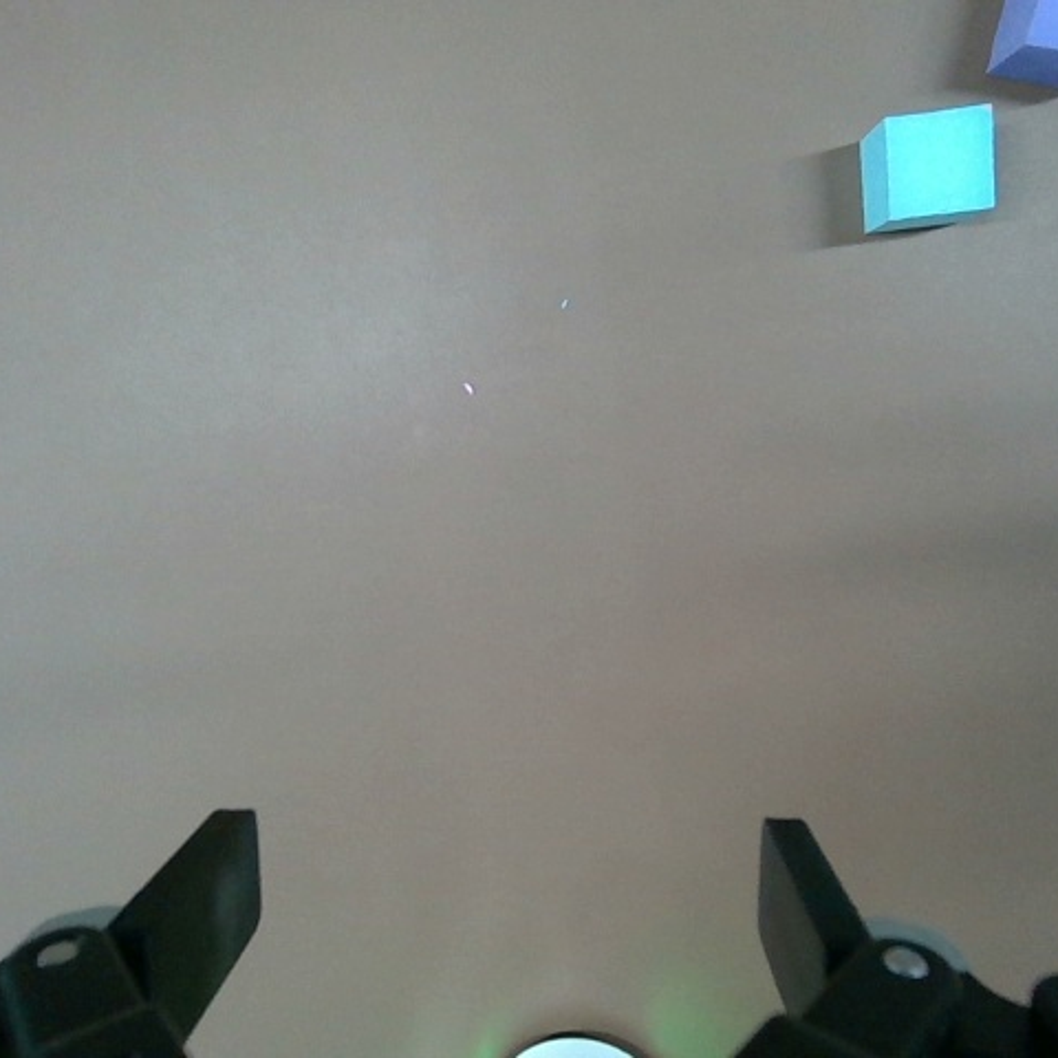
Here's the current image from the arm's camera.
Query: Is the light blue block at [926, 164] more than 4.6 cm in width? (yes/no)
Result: Yes.
